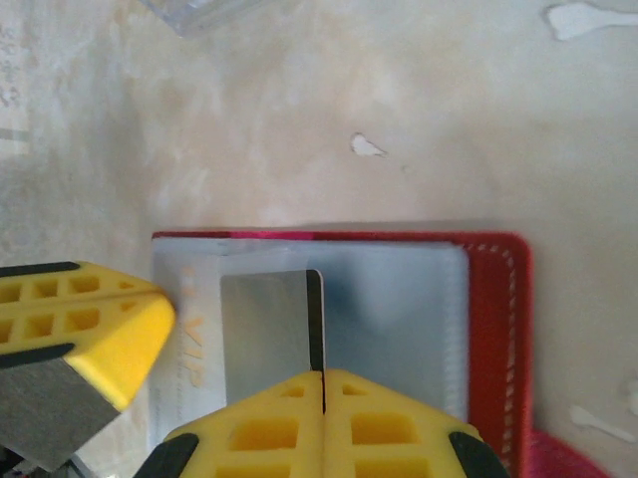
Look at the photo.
the thin grey plastic credit card near <265, 318> further than 9.4cm from cam
(yes/no)
yes
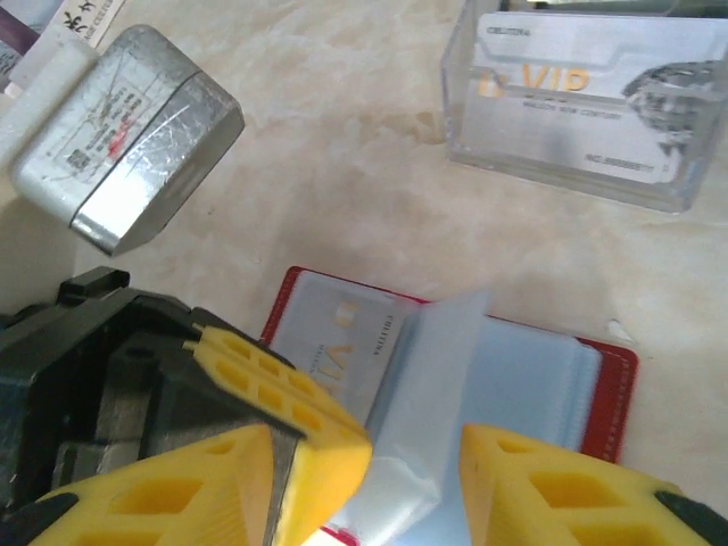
the red card holder near <592, 377> further than 20cm from cam
(yes/no)
no
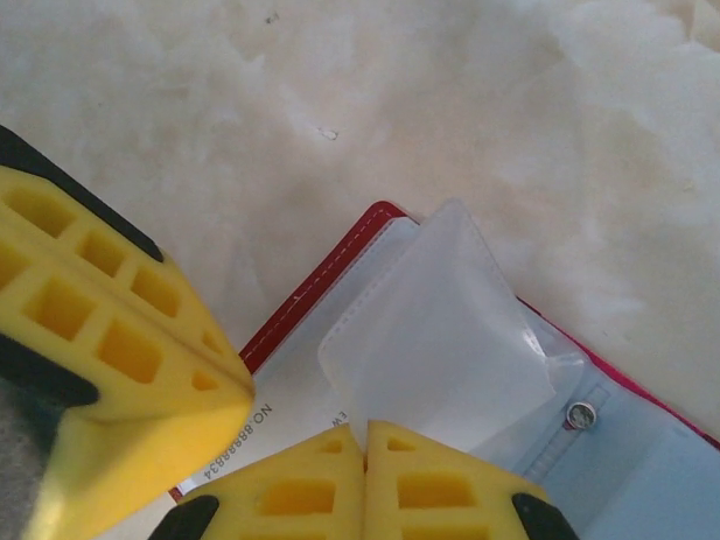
the holder near <326, 281> further than 20cm from cam
(yes/no)
no
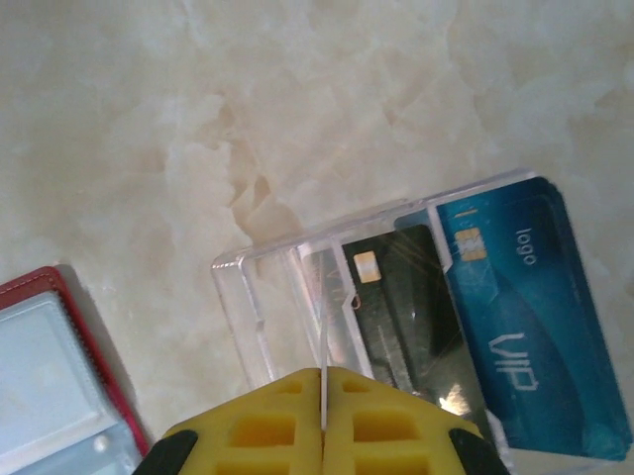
the glossy blue card near <525, 336> further than 5cm from cam
(yes/no)
yes
